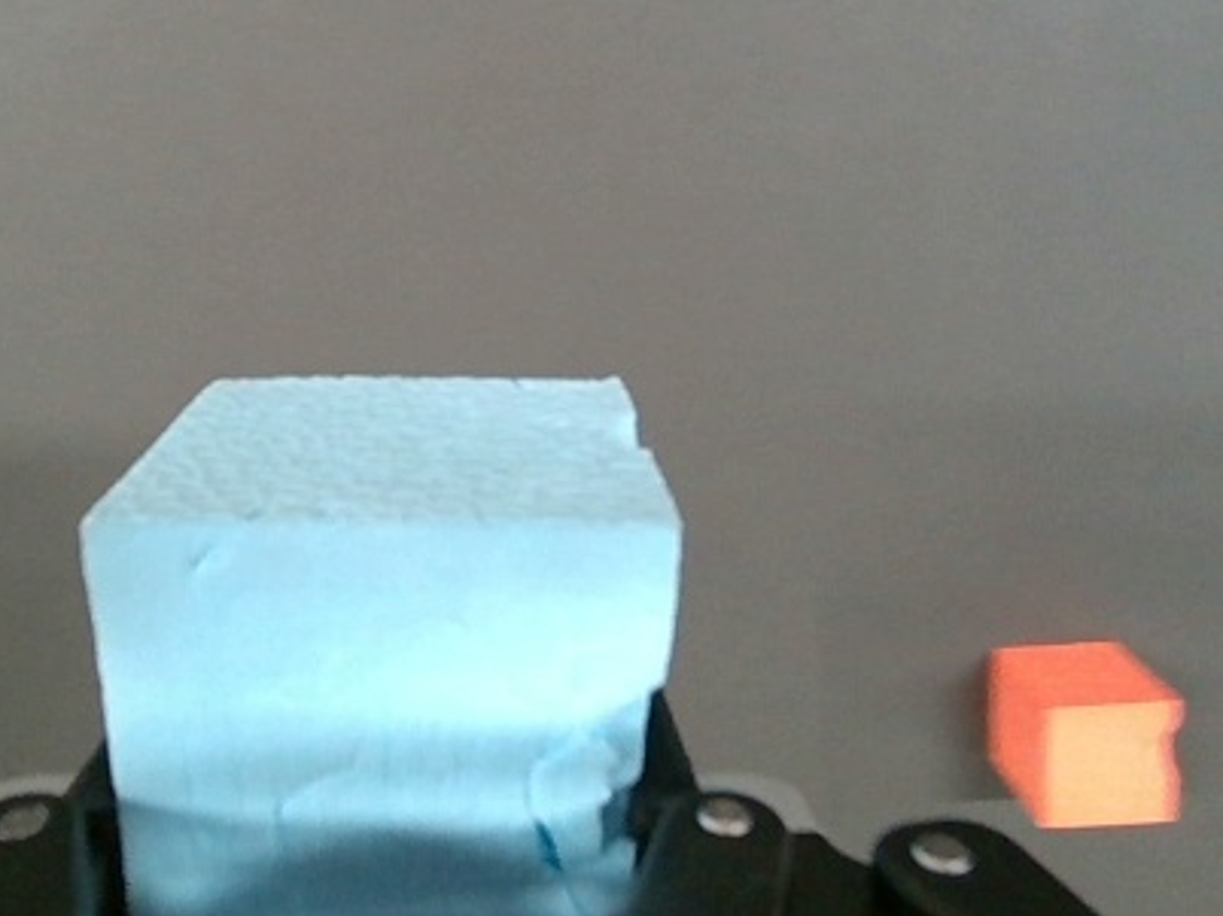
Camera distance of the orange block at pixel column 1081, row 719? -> 54.1 cm
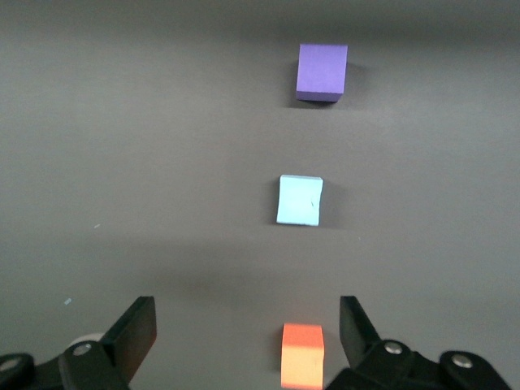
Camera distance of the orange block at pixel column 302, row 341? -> 46.4 cm
